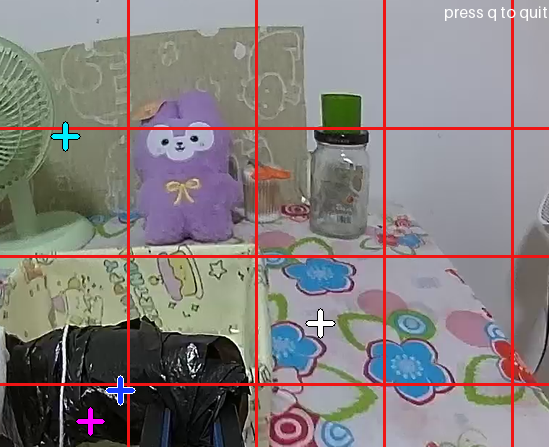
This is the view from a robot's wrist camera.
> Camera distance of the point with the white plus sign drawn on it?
approx. 16.5 inches
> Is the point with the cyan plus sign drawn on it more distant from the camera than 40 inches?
nope
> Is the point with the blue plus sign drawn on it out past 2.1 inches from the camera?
yep
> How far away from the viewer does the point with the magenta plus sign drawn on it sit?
approx. 4.6 inches
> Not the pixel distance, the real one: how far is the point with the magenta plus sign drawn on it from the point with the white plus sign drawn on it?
approx. 12.6 inches
